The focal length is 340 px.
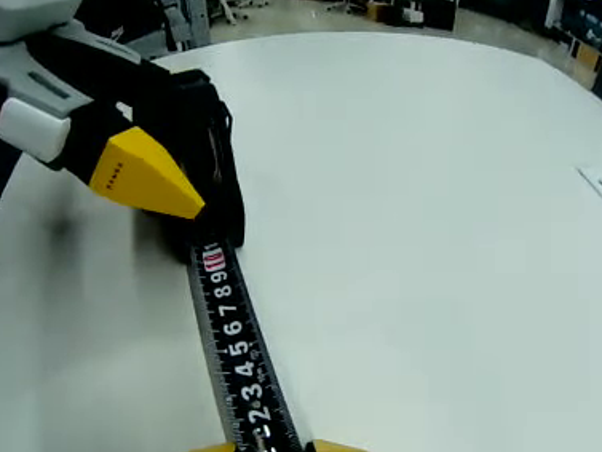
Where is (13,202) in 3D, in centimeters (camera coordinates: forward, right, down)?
(22.9, -26.2, -3.7)

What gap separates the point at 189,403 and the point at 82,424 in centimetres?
5.6

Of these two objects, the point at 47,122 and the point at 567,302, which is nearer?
the point at 47,122

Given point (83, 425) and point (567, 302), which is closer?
point (83, 425)

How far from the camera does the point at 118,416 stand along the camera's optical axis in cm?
11.6

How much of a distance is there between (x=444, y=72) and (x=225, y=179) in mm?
411

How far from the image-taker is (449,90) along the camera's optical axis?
369 mm

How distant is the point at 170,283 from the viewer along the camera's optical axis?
16.8 cm

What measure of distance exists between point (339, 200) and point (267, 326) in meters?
0.10

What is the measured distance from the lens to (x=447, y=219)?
0.672 ft

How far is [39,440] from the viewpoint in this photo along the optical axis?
0.331ft

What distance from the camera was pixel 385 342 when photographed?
14.6 cm

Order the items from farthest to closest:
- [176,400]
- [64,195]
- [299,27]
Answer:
1. [299,27]
2. [64,195]
3. [176,400]

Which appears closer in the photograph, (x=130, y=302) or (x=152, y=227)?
(x=130, y=302)

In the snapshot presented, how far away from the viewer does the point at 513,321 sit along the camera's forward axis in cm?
15.3

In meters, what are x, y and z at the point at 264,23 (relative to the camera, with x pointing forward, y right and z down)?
(3.613, -0.392, -2.529)

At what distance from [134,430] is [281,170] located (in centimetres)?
18.4

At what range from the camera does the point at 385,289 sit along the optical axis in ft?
0.55

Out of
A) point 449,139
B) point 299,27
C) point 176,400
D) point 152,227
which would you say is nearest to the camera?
point 176,400

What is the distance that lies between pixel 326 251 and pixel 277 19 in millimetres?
4470

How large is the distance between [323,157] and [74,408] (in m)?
0.22

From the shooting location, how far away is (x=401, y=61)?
17.08 inches

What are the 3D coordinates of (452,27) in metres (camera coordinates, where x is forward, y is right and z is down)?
(4.010, 2.233, -3.015)
